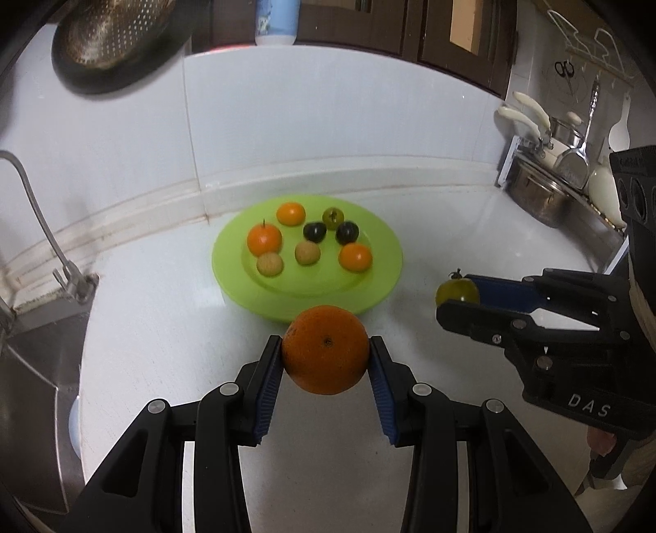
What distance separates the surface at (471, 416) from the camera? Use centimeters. around 6.4 centimeters
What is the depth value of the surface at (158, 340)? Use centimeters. around 20.4 centimeters
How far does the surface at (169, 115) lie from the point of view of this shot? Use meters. around 0.228 meters
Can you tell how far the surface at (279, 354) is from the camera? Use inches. around 4.2 inches
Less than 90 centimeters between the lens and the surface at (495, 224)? yes
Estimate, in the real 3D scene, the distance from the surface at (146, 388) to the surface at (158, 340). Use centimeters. around 5.1 centimeters
